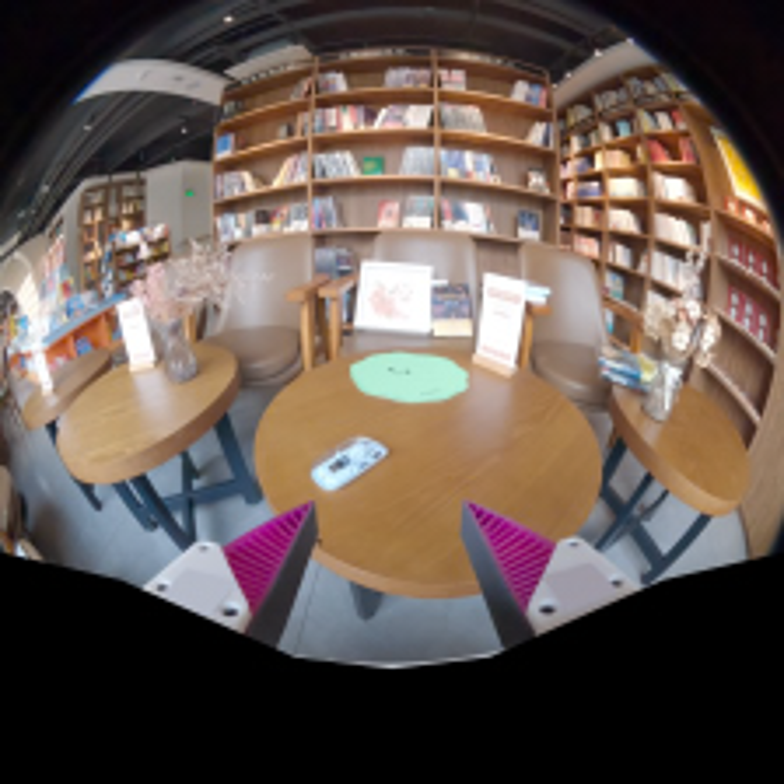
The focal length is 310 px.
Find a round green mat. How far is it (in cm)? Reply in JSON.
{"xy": [411, 379], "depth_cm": 63.9}
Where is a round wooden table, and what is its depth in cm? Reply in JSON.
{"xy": [456, 474], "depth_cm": 41.1}
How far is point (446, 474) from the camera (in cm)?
41.1
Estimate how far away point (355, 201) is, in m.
2.029
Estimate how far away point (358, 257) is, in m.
2.250
